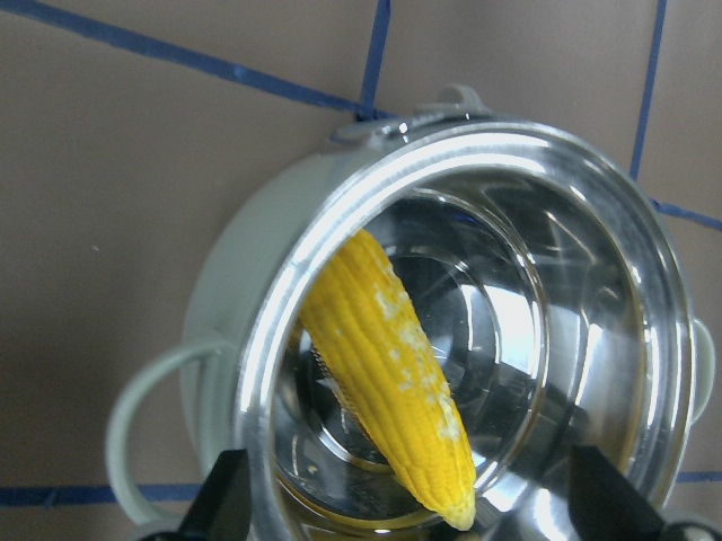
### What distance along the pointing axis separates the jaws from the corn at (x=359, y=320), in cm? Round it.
10

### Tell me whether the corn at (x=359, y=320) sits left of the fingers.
yes

